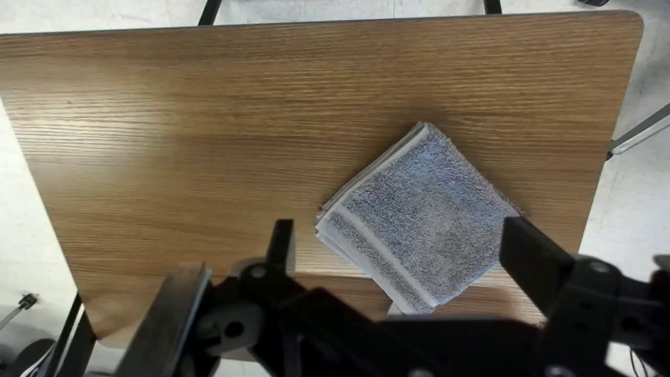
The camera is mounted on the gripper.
0.4 m wide hole, the towel pass or not
(yes/no)
Yes.
